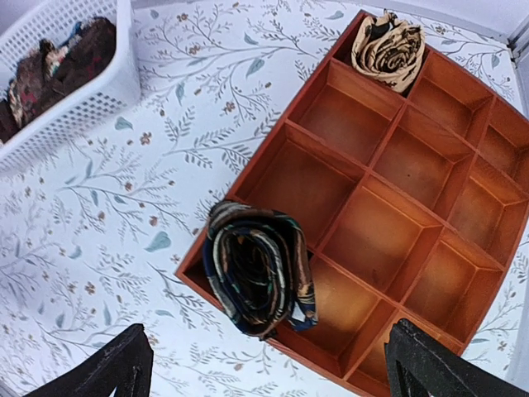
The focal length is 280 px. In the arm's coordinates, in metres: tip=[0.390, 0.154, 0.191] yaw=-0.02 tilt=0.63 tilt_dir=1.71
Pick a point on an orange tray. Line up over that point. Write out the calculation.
Orange tray: pixel (425, 250)
Going straight down, the gripper lands at: (285, 297)
Gap right in the picture ≈ 0.128 m
Gap up in the picture ≈ 0.025 m
Picture right, in the arm's axes = (cos(yaw), sin(yaw)) = (cos(-0.02), sin(-0.02)) = (1.000, -0.020)
Picture up, in the arm's axes = (-sin(yaw), cos(yaw)) = (0.020, 1.000)
Move = gap right × picture right + gap up × picture up = 0.128 × (1.000, -0.020) + 0.025 × (0.020, 1.000) = (0.129, 0.022) m
Target = tip + move = (0.390, 0.154) + (0.129, 0.022) = (0.519, 0.176) m
Distance to move = √(0.129² + 0.022²) = 0.131 m
Lined up before the move (within 0.02 m)? 0.131 ≥ 0.02, so no
